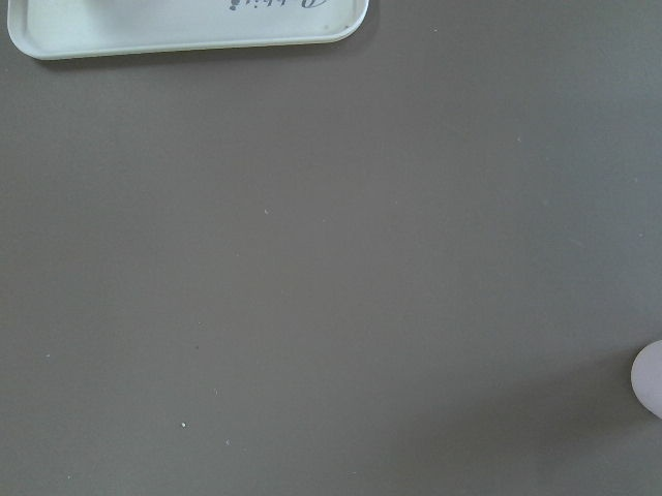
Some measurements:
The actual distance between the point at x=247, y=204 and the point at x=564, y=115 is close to 26.2 centimetres.
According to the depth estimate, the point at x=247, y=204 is 39.0 centimetres from the camera.
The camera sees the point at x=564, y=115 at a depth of 38.0 centimetres.
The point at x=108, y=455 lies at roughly 38.0 centimetres from the camera.
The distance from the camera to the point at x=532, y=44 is 38.7 centimetres.
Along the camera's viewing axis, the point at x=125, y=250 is 39.4 centimetres out.
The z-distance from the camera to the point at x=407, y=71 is 39.1 centimetres.
